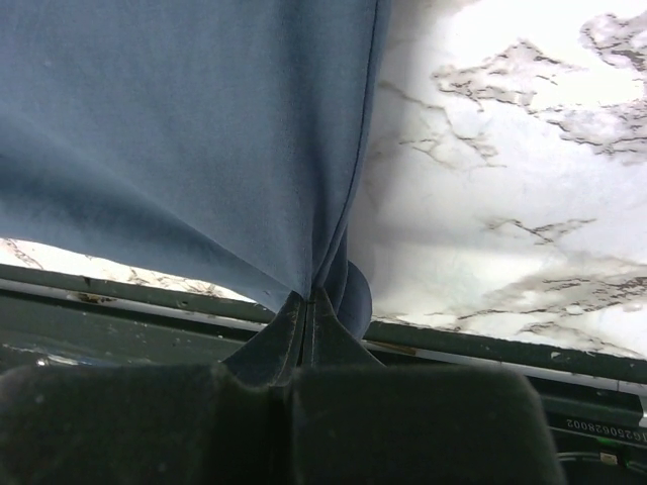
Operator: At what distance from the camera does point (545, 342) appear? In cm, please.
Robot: around 17.4 centimetres
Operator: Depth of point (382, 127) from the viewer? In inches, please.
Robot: around 5.6 inches
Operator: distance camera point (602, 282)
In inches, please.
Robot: around 5.9 inches
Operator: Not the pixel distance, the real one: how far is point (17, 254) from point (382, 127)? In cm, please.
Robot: around 26.9 centimetres
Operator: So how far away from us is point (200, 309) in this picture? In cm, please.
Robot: around 24.6 centimetres
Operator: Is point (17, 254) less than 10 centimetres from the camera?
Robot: no
